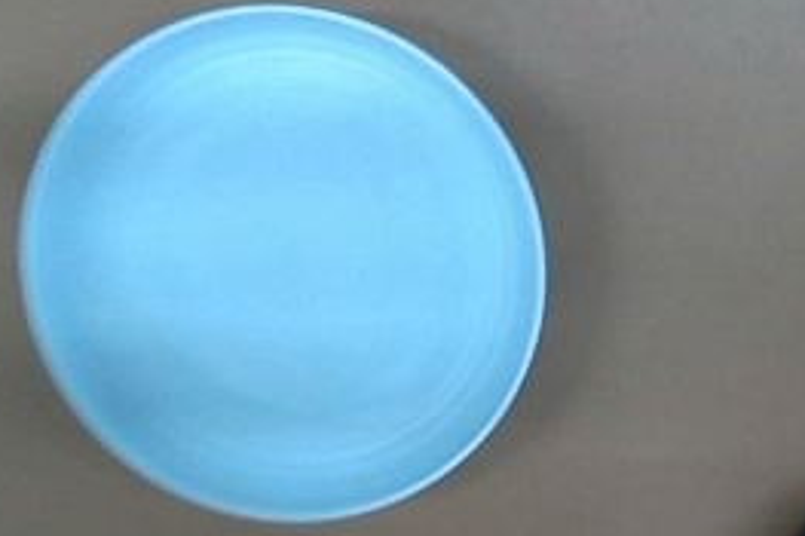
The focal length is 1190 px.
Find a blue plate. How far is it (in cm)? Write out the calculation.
Location: (286, 252)
Opposite edges: (22, 263), (543, 263)
Apparent size = 543 - 22 = 521 px
Physical size ≈ 19.7 cm
Depth = focal length × physical size / apparent size = 1190 × 19.7 / 521 = 45.0 cm
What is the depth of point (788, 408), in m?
0.471
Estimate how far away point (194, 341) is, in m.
0.468
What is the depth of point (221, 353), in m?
0.469
